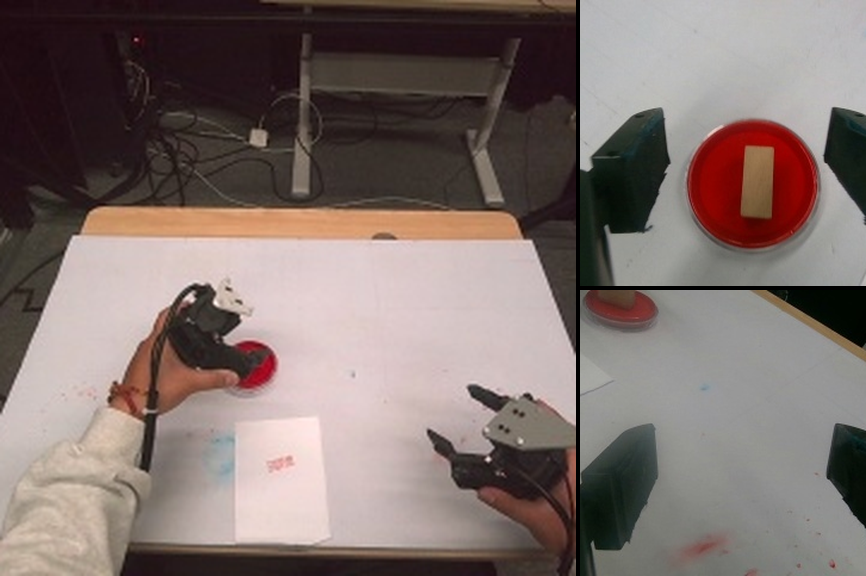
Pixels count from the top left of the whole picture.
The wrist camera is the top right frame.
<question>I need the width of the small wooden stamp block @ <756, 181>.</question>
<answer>1.5 centimeters</answer>
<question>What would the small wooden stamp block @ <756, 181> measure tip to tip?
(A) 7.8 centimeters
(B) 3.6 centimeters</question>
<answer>(B)</answer>
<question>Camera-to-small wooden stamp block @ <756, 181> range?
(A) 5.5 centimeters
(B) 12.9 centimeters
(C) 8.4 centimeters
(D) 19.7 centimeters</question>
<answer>(B)</answer>
